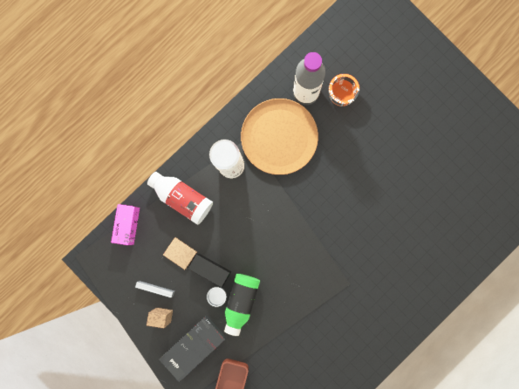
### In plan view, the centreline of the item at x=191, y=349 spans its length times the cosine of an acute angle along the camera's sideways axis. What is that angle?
42°

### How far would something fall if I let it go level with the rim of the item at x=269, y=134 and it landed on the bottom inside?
0.014 meters

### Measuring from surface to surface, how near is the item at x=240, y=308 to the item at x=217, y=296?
0.007 meters

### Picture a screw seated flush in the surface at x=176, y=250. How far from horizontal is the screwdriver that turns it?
90°

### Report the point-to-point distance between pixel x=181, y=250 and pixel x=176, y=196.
0.115 meters

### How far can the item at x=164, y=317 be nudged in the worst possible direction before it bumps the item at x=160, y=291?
0.027 meters

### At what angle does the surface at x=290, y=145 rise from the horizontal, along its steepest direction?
0°

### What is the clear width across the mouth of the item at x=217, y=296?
0.036 meters

